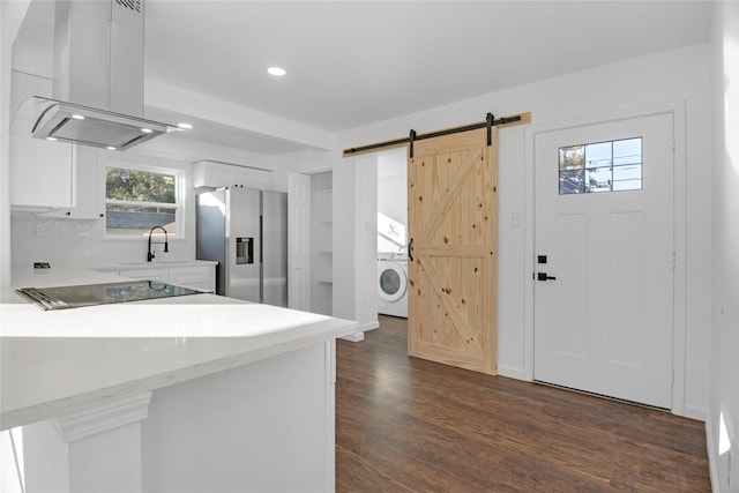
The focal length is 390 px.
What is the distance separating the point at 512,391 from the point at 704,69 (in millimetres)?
2497

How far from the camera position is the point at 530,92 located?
10.5ft

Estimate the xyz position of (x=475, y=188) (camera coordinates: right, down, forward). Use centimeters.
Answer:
(92, -50, 344)

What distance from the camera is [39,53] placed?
252 centimetres

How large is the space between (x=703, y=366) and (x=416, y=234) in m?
2.32

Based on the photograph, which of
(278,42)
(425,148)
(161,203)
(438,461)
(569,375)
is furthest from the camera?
(161,203)

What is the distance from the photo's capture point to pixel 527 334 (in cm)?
321

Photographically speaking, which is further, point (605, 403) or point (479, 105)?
point (479, 105)

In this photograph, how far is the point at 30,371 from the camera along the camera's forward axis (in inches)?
33.7

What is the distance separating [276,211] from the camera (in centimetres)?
527

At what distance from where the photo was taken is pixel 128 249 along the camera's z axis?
4496 mm

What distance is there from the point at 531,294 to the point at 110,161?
4522mm

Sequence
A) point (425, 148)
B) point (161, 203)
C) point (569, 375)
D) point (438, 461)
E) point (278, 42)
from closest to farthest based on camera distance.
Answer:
point (438, 461)
point (278, 42)
point (569, 375)
point (425, 148)
point (161, 203)

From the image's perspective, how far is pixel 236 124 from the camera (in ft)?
12.1

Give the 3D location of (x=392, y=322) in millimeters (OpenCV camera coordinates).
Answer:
(316, 1070, 5527)

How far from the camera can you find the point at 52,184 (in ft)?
8.48

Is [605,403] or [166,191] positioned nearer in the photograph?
[605,403]

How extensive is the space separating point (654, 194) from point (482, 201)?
3.94 ft

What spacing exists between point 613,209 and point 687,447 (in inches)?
59.8

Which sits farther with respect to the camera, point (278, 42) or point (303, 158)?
point (303, 158)

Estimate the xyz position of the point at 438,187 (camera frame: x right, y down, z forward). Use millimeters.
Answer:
(642, -550, 3678)

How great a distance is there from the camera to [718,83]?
6.47ft

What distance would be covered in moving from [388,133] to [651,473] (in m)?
3.41
